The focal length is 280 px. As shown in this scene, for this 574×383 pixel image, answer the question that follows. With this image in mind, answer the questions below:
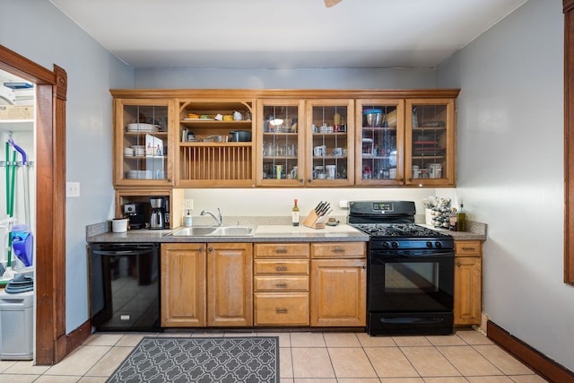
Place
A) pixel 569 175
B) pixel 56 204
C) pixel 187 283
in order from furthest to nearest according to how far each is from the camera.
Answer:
pixel 187 283
pixel 56 204
pixel 569 175

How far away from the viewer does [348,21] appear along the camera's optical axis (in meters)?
2.24

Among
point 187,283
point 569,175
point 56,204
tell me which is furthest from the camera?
point 187,283

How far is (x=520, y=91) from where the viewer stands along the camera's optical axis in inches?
80.4

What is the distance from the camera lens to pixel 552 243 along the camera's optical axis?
1.83 meters

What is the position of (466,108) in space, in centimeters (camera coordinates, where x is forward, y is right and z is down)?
(262, 171, -78)

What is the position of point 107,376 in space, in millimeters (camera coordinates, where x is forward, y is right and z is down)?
(1897, -1236, 1270)

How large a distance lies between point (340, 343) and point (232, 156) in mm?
2022

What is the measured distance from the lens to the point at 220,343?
228 cm

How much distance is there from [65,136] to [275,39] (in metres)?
1.90

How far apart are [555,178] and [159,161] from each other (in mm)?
3202

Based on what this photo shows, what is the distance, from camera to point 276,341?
232 cm

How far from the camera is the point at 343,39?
2.51m

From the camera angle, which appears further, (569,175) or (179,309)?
(179,309)

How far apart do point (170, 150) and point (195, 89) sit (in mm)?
660

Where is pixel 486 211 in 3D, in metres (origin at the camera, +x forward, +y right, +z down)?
(2.41, 1.74, 0.17)

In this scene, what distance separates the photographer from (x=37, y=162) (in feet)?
6.53

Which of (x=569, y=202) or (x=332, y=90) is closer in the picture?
(x=569, y=202)

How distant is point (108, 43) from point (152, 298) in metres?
2.36

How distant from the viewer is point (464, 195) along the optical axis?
8.84 feet

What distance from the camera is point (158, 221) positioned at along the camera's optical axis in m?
2.79

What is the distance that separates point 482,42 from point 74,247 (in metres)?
3.86
